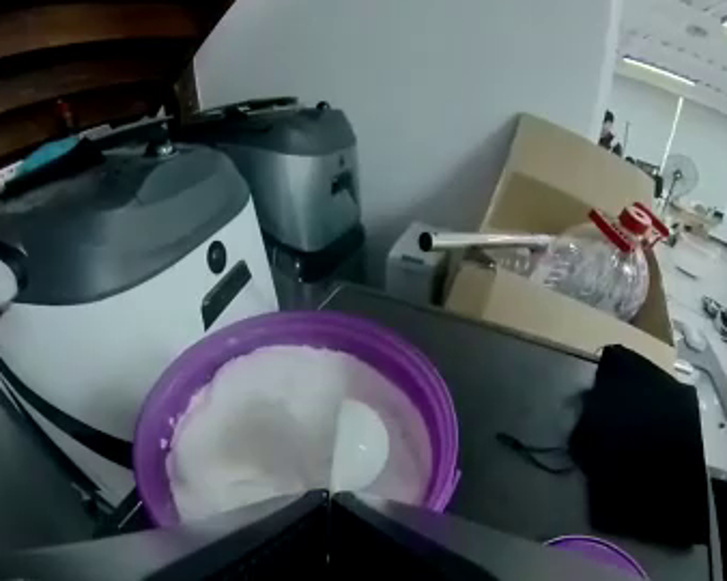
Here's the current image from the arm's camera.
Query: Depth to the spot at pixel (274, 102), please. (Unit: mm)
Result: around 1035 mm
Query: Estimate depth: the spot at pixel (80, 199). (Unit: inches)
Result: around 12.5 in
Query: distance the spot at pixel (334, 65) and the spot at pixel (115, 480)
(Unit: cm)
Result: around 148.0 cm
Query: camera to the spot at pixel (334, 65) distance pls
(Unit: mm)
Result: around 1169 mm
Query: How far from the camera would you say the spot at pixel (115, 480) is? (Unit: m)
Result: around 0.449 m
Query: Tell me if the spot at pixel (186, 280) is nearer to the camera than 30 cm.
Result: no
